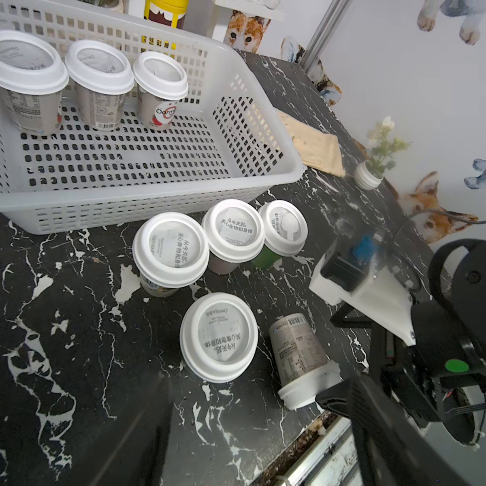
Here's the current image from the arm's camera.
Operator: In a 1x2 grid whose cells are indexed by decreasing x, which cell contains the yogurt lid near (x=18, y=61), column 0 or column 1?
Options: column 0 | column 1
Robot: column 1
Operator: Compared with panning left, does panning the camera right carry more or less chance of the yogurt lid near (x=18, y=61) blocking the middle of the view?
Options: less | more
Robot: less
